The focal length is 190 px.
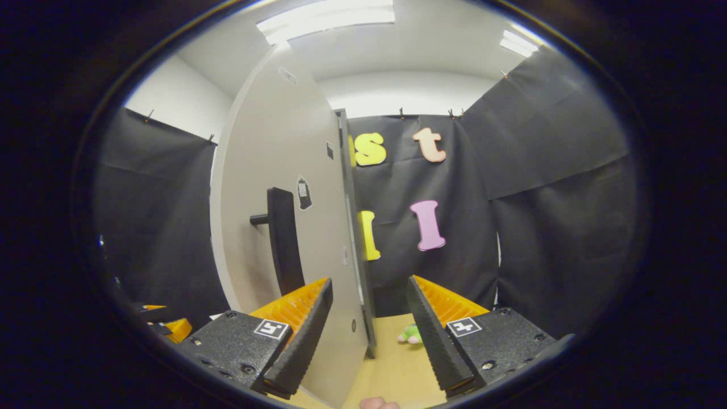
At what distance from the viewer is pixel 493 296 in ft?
2.868

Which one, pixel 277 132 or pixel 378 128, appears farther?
pixel 378 128

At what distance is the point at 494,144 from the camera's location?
32.82 inches

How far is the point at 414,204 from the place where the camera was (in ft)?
3.426

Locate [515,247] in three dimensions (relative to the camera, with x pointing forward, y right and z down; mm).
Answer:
(769, 869, 255)

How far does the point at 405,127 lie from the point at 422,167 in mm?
402

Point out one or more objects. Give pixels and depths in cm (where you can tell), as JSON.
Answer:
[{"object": "toy", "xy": [410, 334], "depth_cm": 53.8}, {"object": "cabinet door", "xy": [272, 227]}]

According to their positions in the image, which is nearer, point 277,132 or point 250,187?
point 250,187

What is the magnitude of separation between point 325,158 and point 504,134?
100.9cm

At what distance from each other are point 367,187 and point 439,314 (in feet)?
3.370

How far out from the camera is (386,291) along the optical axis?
3.227 feet

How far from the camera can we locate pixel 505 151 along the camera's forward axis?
0.759 metres

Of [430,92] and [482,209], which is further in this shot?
[430,92]

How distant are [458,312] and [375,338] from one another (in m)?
0.521

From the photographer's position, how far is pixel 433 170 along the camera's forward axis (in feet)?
3.530

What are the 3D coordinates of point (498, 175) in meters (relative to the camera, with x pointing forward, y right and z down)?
(0.856, 0.788, -0.223)

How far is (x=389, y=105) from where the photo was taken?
1.290 metres

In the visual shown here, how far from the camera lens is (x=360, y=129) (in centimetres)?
120.4
